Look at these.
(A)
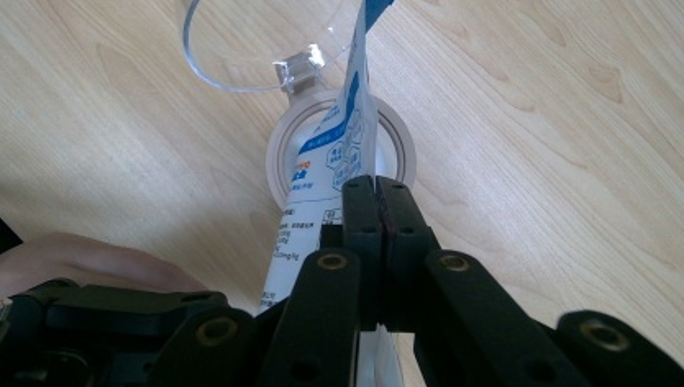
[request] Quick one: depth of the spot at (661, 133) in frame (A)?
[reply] 0.296m
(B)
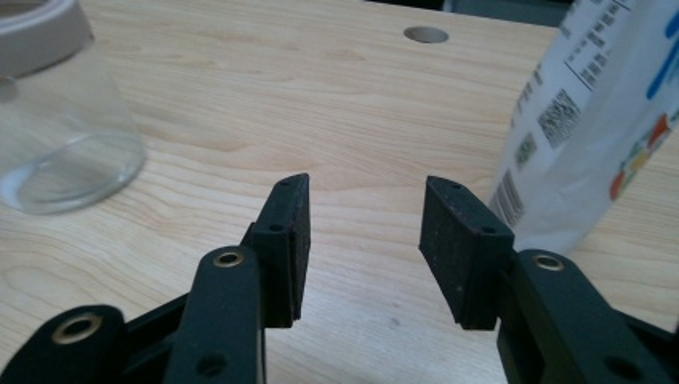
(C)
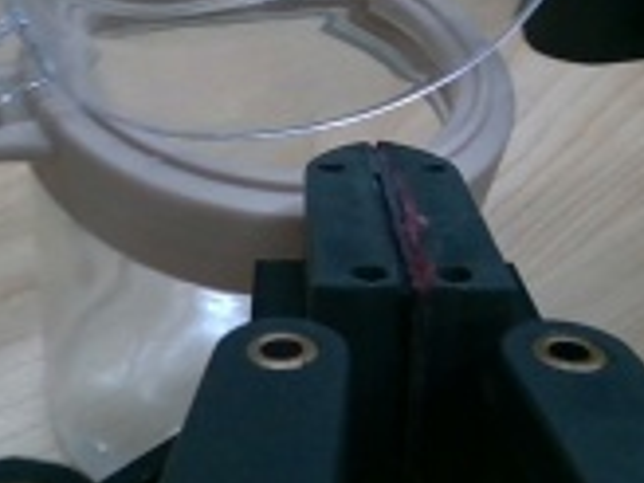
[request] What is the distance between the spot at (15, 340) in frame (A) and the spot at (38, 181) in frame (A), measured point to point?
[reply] 0.211m
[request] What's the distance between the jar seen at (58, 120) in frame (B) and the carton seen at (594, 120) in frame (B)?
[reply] 0.219m
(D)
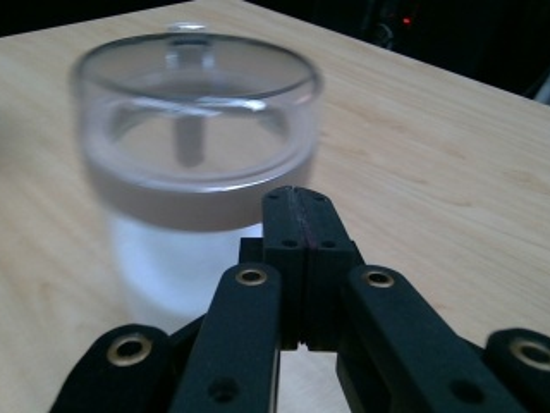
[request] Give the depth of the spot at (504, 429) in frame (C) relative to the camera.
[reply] 0.073m
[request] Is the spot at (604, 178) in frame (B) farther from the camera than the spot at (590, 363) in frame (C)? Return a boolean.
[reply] true
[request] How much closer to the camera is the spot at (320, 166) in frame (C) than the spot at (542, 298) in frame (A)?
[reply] 0.186m
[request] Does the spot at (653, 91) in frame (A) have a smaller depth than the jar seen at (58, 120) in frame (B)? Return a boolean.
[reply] false
